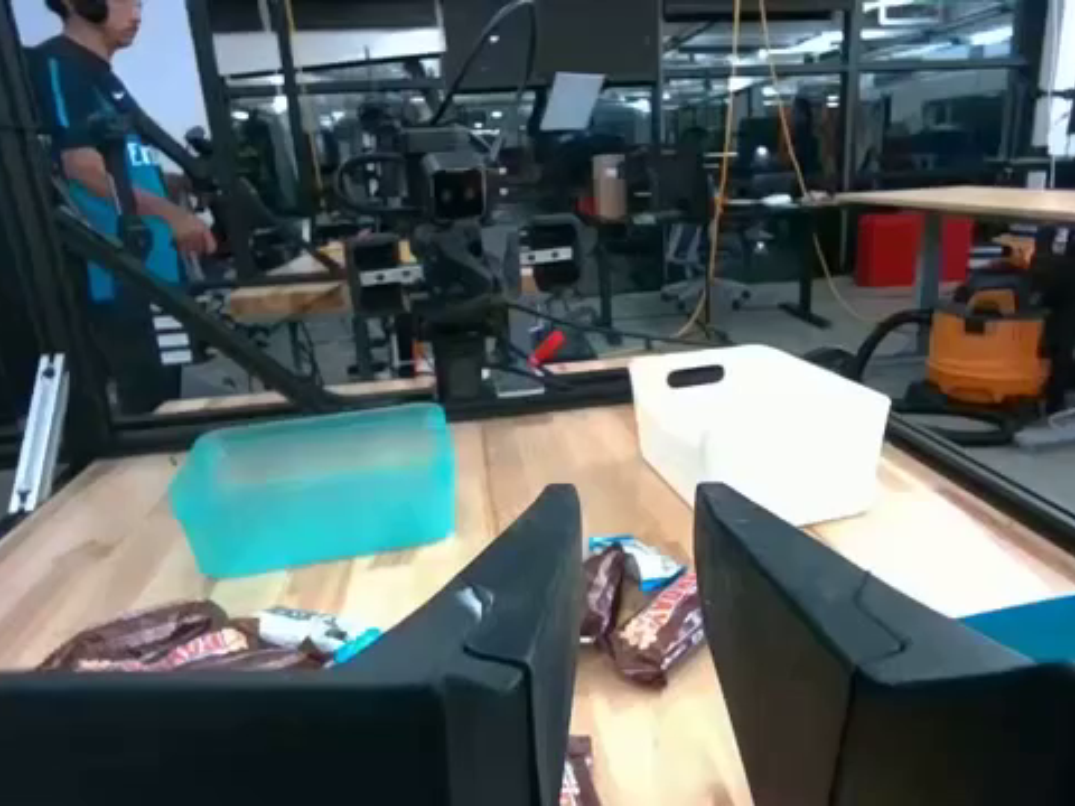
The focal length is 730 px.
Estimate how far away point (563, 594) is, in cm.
7.7
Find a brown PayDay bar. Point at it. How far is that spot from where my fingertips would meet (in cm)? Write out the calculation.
Where the fingertips would meet: at (658, 523), depth ≈ 10.9 cm
Brown PayDay bar: at (650, 645), depth ≈ 36.4 cm
Ahead = object depth − fingertip depth = 36.4 − 10.9 = 25.5 cm
Right of the fingertips ≈ 2.1 cm
Down from the fingertips ≈ 10.4 cm
Total distance = √(ahead² + right² + down²) = √(25.5² + 2.1² + 10.4²) = 27.6 cm
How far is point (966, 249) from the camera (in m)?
4.332
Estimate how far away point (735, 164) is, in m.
4.686
